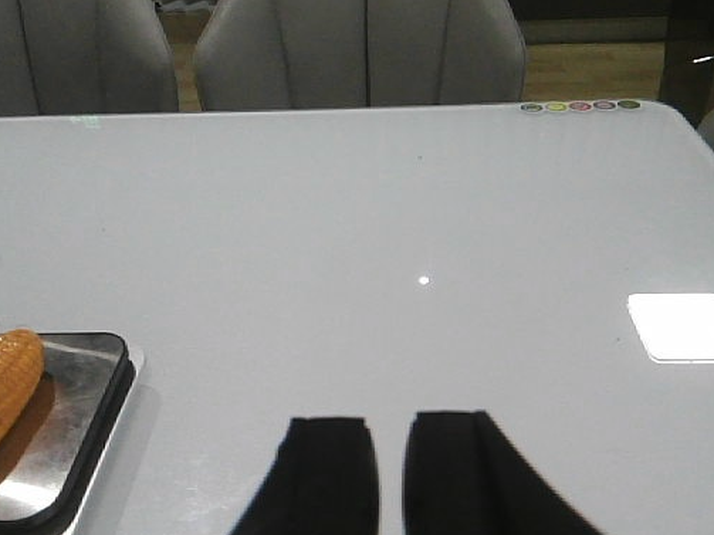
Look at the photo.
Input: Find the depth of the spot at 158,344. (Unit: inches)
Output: 19.9 inches
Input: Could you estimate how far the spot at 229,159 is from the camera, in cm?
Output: 74.5 centimeters
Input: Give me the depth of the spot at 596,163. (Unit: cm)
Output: 69.4 centimeters
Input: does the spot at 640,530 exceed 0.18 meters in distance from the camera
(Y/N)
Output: Y
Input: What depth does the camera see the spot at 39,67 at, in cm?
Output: 111.9 centimeters
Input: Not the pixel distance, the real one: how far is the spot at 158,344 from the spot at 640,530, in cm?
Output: 33.5 centimeters
